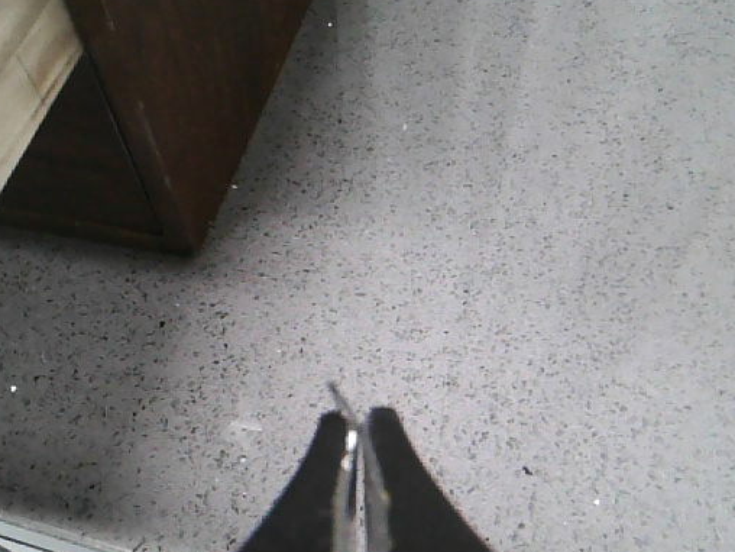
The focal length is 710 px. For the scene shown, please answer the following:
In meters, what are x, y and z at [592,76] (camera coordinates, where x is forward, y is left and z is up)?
(0.394, -0.124, 0.110)

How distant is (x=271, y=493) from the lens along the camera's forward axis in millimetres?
268

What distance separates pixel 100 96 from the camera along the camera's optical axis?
0.812 feet

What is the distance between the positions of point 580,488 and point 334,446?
19.5 centimetres

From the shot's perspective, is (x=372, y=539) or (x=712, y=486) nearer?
(x=372, y=539)

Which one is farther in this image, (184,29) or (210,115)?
(210,115)

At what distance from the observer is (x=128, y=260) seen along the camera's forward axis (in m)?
0.329

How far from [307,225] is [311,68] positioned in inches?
4.46

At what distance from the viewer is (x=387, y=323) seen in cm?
30.7

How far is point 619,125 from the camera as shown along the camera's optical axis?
37.2cm

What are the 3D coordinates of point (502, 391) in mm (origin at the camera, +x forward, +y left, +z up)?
(288, -55, -47)

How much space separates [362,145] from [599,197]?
0.397 feet

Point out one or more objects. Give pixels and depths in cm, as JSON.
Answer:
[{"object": "drawer", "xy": [188, 52], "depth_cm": 27.7}]

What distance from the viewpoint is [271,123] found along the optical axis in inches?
14.85

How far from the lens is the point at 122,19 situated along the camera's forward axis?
22.7 centimetres

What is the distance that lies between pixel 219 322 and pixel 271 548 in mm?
239

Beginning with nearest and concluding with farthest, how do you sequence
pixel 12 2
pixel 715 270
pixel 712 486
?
pixel 12 2 → pixel 712 486 → pixel 715 270

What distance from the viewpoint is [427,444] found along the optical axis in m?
0.277
